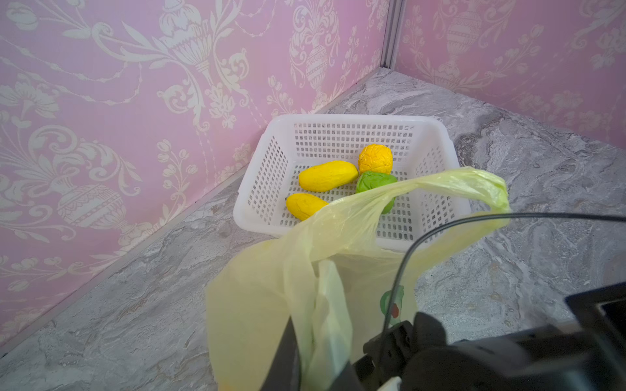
**Width of the bumpy yellow ball at (375, 158) greater than 40 mm?**
yes

**Guess how far the white perforated basket at (338, 118) is from the lens.**
around 454 mm

**Tell me how far it is between the bumpy yellow ball at (375, 158) and the white perforated basket at (338, 118).**
around 109 mm

